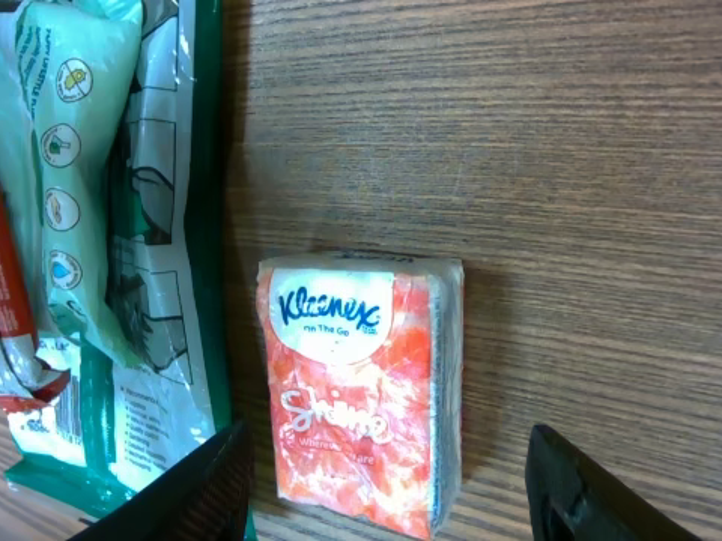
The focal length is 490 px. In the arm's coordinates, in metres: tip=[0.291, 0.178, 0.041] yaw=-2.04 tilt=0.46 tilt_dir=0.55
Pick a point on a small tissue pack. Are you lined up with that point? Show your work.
Small tissue pack: at (360, 386)
Going straight down, the gripper lands at: (431, 393)
Gap right in the image ≈ -0.018 m
Gap up in the image ≈ -0.001 m
Image right, in the arm's axes = (cos(yaw), sin(yaw)) = (cos(-2.04), sin(-2.04)) = (-0.452, -0.892)
Image up, in the arm's axes = (-sin(yaw), cos(yaw)) = (0.892, -0.452)
Move = gap right × image right + gap up × image up = -0.018 × (-0.452, -0.892) + (-0.001) × (0.892, -0.452) = (0.007, 0.017) m
Target = tip + move = (0.291, 0.178) + (0.007, 0.017) = (0.298, 0.195) m
Distance to move = √(0.007² + 0.017²) = 0.018 m
Lined up (within 0.02 m)? 0.018 < 0.02, so yes
